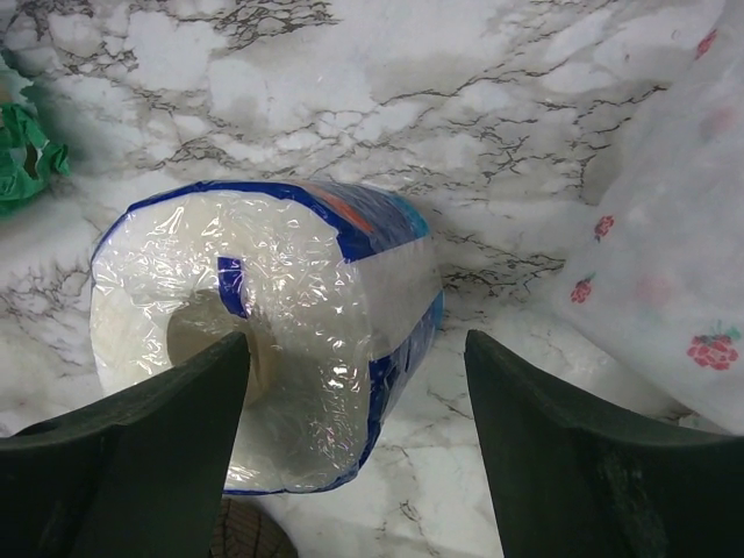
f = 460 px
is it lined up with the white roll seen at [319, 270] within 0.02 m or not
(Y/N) N.
